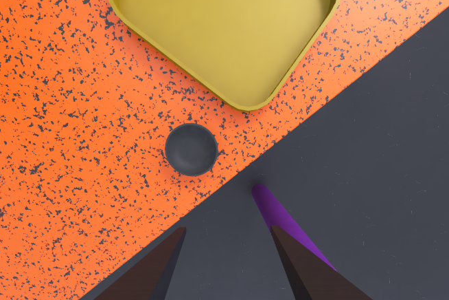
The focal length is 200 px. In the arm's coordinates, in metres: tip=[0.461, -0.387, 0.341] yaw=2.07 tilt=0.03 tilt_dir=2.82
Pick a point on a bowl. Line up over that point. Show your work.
Bowl: at (191, 149)
Going straight down, the gripper lands at: (224, 165)
Offset right in the picture ≈ -0.058 m
Offset up in the picture ≈ 0.031 m
Picture right, in the arm's axes = (cos(yaw), sin(yaw)) = (cos(2.07), sin(2.07)) = (-0.479, 0.878)
Picture up, in the arm's axes = (-sin(yaw), cos(yaw)) = (-0.878, -0.479)
Move = offset right × picture right + offset up × picture up = -0.058 × (-0.479, 0.878) + 0.031 × (-0.878, -0.479) = (0.001, -0.066) m
New position = tip + move = (0.461, -0.387) + (0.001, -0.066) = (0.462, -0.453) m
Distance to move = √(0.001² + (-0.066)²) = 0.066 m
Already lined up (within 0.02 m)? 0.066 ≥ 0.02, so no
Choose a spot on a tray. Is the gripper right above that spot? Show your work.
Tray: at (230, 36)
Going straight down, the gripper lands at: (224, 165)
Offset right in the picture ≈ 0.015 m
Offset up in the picture ≈ 0.209 m
Picture right, in the arm's axes = (cos(yaw), sin(yaw)) = (cos(2.07), sin(2.07)) = (-0.479, 0.878)
Picture up, in the arm's axes = (-sin(yaw), cos(yaw)) = (-0.878, -0.479)
Move = offset right × picture right + offset up × picture up = 0.015 × (-0.479, 0.878) + 0.209 × (-0.878, -0.479) = (-0.191, -0.087) m
New position = tip + move = (0.461, -0.387) + (-0.191, -0.087) = (0.270, -0.474) m
Distance to move = √((-0.191)² + (-0.087)²) = 0.210 m
Lined up (within 0.02 m)? 0.210 ≥ 0.02, so no
